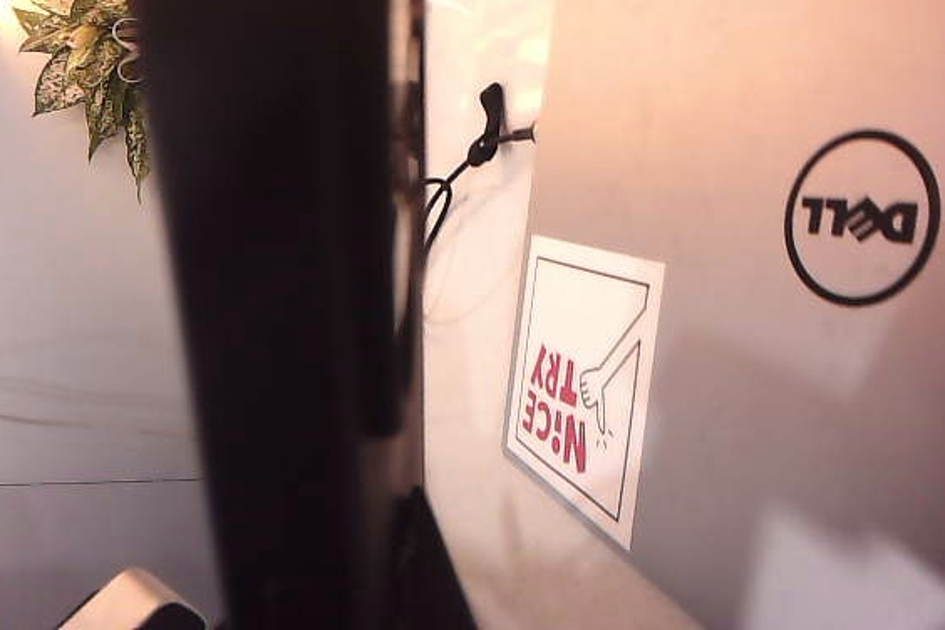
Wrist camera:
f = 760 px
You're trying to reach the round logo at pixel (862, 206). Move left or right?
Right
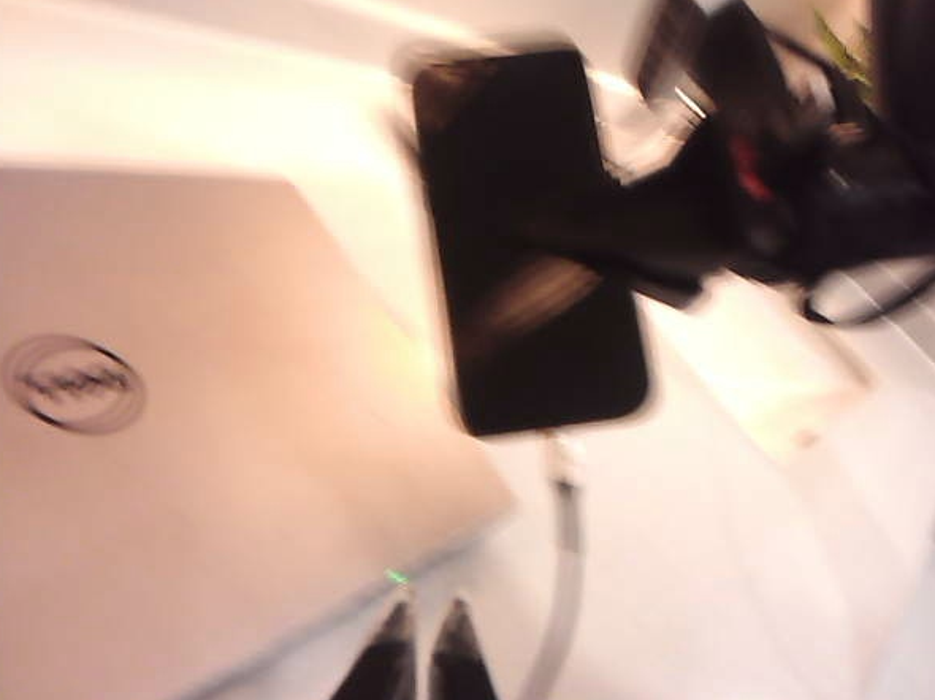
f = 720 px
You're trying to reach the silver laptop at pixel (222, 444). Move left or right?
Left
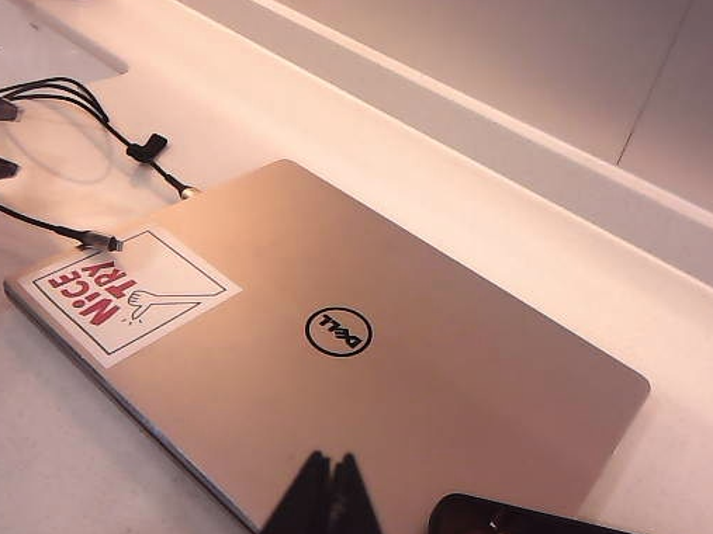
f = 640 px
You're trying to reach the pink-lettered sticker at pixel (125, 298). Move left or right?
Left
